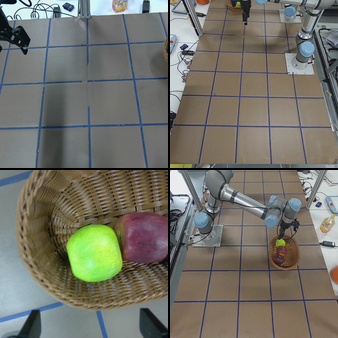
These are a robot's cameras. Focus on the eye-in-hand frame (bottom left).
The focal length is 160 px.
**Question:** quick one: wrist camera frame, up or down for the fingers to point at the red apple @ [144, 238]
**Answer:** Go up.

**Question:** How far must the end effector move forward until its tips are level with the red apple @ [144, 238]?
**Answer:** 5.8 cm forward.

**Question:** How much do the fingers need to go left or right to get in line with the red apple @ [144, 238]?
**Answer:** I'd say 7.6 cm right.

